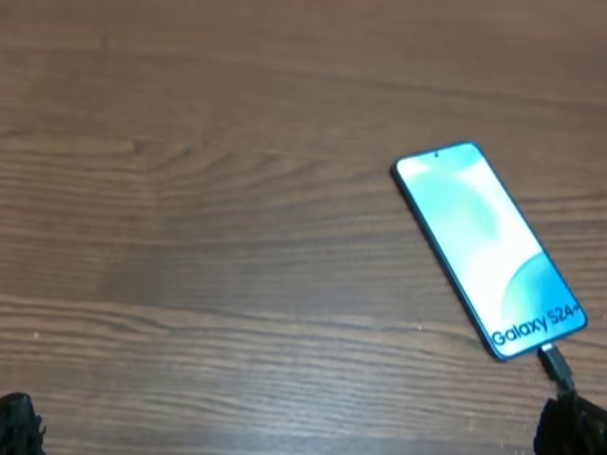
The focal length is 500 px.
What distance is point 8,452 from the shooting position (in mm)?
83

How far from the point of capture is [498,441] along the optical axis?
294 millimetres

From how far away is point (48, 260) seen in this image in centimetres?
30.1

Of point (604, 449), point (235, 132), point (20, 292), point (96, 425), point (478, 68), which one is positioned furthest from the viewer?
point (478, 68)

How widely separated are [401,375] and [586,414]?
231 millimetres

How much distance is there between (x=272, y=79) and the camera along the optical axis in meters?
0.405

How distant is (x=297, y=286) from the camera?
1.052ft

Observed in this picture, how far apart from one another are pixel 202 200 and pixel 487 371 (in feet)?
0.708

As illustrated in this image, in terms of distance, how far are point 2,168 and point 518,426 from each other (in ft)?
1.212

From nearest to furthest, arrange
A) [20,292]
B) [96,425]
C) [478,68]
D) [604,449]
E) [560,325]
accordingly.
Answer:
[604,449] < [96,425] < [20,292] < [560,325] < [478,68]

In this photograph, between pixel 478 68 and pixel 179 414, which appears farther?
pixel 478 68

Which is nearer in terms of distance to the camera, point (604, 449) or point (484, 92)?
point (604, 449)

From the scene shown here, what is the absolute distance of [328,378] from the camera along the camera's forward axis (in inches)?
11.61

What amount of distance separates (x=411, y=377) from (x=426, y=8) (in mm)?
348

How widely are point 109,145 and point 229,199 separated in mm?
95

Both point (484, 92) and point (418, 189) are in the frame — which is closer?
point (418, 189)

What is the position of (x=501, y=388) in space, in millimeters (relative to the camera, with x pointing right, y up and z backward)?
(123, -100, -311)

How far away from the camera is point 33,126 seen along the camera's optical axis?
0.346 meters

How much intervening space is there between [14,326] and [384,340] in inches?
8.71

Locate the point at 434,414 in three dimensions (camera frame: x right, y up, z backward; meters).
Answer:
(0.077, -0.111, -0.296)

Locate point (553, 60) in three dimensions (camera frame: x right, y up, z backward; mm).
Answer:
(230, 153, -474)

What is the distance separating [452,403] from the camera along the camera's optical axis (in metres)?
0.301

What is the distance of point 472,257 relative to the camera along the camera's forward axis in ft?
1.126
